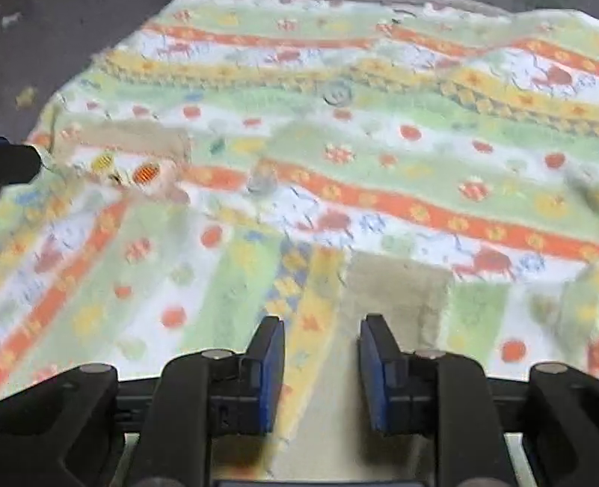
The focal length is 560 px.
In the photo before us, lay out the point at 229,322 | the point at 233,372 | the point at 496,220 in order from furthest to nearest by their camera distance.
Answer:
the point at 496,220 → the point at 229,322 → the point at 233,372

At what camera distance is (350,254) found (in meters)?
0.200

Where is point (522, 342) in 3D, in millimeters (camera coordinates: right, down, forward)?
(69, 32, 161)

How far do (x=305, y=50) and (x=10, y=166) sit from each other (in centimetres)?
18.0

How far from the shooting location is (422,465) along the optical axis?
0.146m

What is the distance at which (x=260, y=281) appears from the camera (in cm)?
19.4

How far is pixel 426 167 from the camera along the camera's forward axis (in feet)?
0.763

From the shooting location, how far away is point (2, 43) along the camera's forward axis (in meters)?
0.413

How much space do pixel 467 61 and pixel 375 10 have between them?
0.291ft

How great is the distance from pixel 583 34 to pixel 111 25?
0.332m

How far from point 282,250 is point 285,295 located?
1.9 cm

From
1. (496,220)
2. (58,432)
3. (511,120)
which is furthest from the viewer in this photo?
(511,120)

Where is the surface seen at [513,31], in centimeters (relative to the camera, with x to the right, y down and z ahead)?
(12.3, -12.0, 28.7)

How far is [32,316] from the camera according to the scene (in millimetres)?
187

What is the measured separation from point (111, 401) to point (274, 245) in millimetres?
120

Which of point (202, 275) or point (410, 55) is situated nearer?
point (202, 275)

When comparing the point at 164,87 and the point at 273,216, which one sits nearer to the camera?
the point at 273,216

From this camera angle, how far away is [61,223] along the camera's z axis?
0.221 meters

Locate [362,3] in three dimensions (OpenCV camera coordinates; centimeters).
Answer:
(4.1, -15.8, 34.2)

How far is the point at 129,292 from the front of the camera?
0.622ft

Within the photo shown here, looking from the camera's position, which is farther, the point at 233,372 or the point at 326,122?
the point at 326,122

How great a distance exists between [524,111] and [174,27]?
9.12 inches

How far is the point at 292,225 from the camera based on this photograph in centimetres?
22.1
